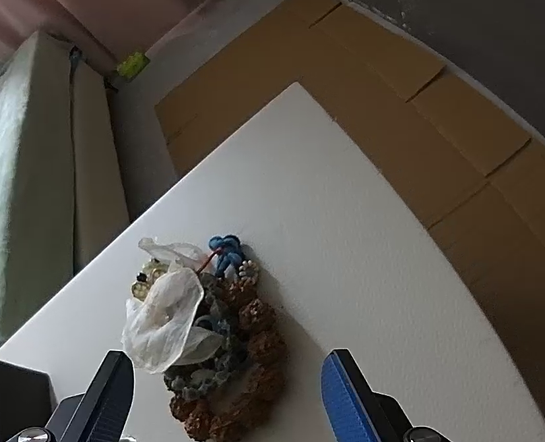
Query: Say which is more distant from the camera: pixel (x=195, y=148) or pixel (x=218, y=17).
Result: pixel (x=218, y=17)
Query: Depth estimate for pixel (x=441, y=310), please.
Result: around 173 mm
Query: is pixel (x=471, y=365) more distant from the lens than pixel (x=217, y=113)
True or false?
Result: false
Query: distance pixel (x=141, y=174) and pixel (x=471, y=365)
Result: around 1139 mm
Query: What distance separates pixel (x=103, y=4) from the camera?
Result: around 1293 mm
